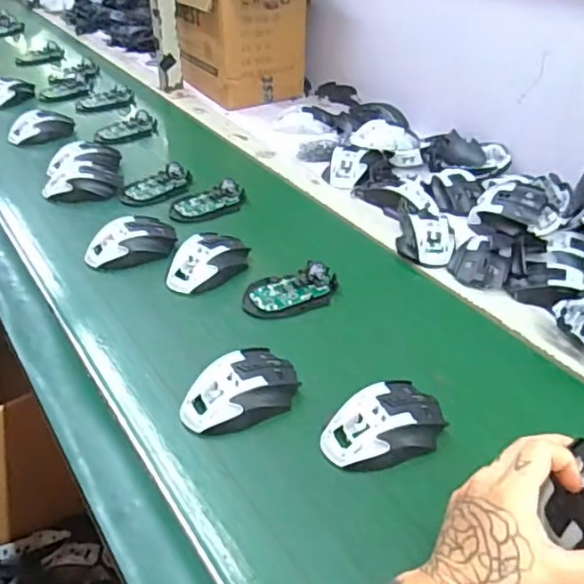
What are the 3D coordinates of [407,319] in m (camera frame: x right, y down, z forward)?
(0.131, 0.031, 0.690)

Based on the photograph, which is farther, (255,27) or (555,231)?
(255,27)

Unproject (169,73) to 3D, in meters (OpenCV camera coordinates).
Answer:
(-0.249, -0.444, 1.235)

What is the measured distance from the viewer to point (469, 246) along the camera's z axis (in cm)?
75.5

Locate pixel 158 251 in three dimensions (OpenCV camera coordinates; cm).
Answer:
(-17.1, -5.2, 78.2)

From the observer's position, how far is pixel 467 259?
29.24 inches

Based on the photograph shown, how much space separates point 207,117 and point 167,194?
0.323m

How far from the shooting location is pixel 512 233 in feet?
2.599

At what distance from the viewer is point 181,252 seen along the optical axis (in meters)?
0.747

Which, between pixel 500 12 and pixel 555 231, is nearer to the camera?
pixel 555 231

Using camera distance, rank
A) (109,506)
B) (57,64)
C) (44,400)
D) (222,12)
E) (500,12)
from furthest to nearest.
(57,64)
(222,12)
(500,12)
(44,400)
(109,506)

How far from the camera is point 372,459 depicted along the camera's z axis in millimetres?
523

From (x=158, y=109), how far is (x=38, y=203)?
0.391m

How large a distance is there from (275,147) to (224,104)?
0.223m

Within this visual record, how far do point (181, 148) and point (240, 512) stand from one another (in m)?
0.733

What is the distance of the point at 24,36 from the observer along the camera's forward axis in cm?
175.1

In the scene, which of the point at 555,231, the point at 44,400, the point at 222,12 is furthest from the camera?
the point at 222,12

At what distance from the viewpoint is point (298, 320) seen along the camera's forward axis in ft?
2.275

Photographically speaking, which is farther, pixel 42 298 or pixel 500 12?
pixel 500 12

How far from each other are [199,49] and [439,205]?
63.0 cm

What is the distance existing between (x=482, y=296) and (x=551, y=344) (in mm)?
100

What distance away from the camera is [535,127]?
88.2cm

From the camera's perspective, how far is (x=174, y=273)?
734mm
